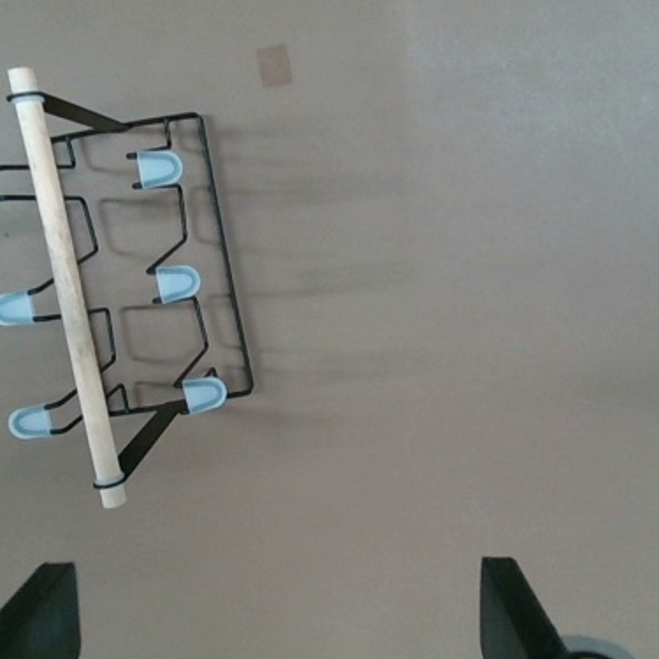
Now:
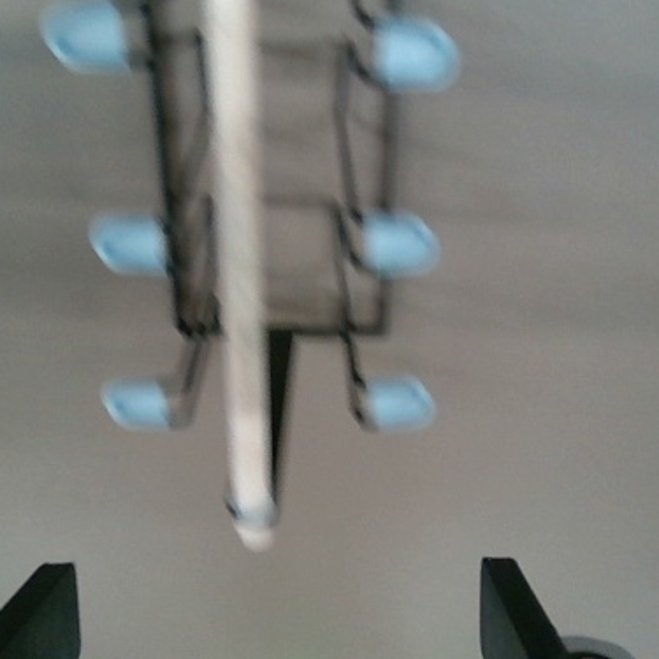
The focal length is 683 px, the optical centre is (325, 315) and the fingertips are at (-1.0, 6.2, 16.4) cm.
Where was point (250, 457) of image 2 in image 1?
[96, 435]
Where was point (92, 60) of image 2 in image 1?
out of view
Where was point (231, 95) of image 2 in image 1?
[45, 202]
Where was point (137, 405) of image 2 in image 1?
[27, 421]
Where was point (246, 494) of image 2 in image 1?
[100, 468]
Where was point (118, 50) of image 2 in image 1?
out of view
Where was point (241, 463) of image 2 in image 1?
[93, 443]
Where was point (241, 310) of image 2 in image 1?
[74, 330]
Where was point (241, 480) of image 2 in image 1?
[96, 458]
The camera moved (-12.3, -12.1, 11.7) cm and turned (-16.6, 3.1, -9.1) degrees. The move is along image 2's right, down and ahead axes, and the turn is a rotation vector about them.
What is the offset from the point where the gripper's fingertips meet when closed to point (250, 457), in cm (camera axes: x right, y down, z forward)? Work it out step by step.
Match in image 1: (96, 435)
Lens distortion: small
Without the rotation = (96, 435) rotated by (16.6, -3.1, 9.1) degrees = (54, 195)
Shift in y = 195 - 457 = -262 px
Pixels from centre = 195 - 315 = -120 px
Depth = (focal length × move down - pixels from centre × move ahead) / shift = (683 × (-12.1) - (-120) × 11.7) / (-262) = (-8264.3 - (-1404)) / (-262) = -6860.3 / (-262) = 26.2 cm
Right of the camera = (x - centre x) × depth / focal length = (250 - 325) × 26.2 / 683 = -2.9 cm
Down from the camera = (y - centre y) × depth / focal length = (457 - 315) × 26.2 / 683 = 5.4 cm
Offset = (right, down, depth) - fingertips = (-2.9, 5.4, 26.2) - (-1.0, 6.2, 16.4) = (-1.9, -0.8, 9.8) cm
Between the fingers? no
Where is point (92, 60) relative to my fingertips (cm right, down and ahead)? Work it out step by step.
Match in image 1: out of view, so can't triangulate
Depth by eye ≈ 22.4 cm
Right of the camera = (x - centre x) × depth / focal length = (92 - 325) × 22.4 / 683 = -7.6 cm
Down from the camera = (y - centre y) × depth / focal length = (60 - 315) × 22.4 / 683 = -8.4 cm
Offset = (right, down, depth) - fingertips = (-7.6, -8.4, 22.4) - (-1.0, 6.2, 16.4) = (-6.6, -14.6, 6.0) cm
Between the fingers? no
